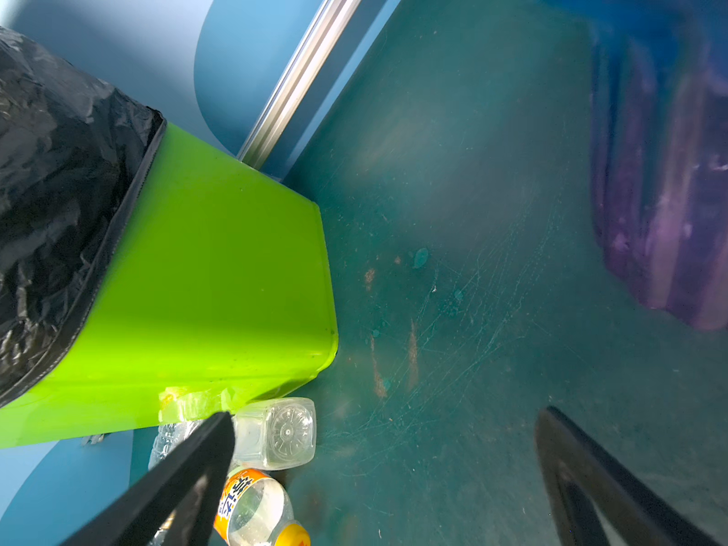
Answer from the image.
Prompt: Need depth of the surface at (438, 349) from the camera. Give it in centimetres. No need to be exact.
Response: Around 26 cm.

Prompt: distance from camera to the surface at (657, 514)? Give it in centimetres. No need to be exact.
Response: The camera is 6 cm from the surface at (657, 514).

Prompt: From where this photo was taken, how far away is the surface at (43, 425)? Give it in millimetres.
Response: Estimated at 266 mm.

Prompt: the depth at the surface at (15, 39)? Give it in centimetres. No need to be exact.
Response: The depth is 22 cm.

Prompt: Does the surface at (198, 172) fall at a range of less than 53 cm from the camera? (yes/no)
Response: Yes.

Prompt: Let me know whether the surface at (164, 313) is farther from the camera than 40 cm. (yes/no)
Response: No.

